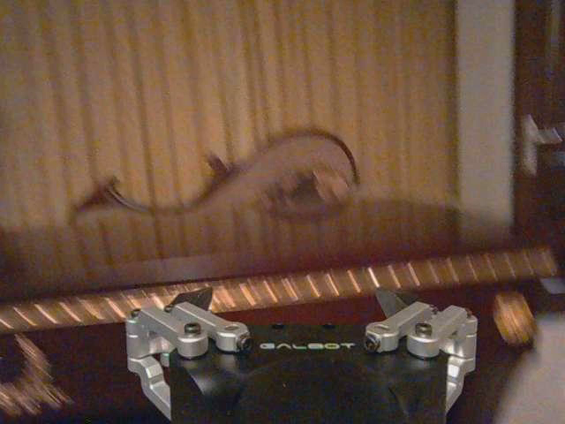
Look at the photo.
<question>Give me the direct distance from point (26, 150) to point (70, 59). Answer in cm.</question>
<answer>66.9 cm.</answer>
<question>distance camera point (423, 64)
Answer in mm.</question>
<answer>2489 mm.</answer>
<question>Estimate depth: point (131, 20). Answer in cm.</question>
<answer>223.4 cm.</answer>
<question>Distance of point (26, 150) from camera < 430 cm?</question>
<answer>Yes.</answer>
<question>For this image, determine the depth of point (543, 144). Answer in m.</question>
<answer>1.636 m.</answer>
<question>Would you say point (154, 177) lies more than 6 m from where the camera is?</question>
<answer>No.</answer>
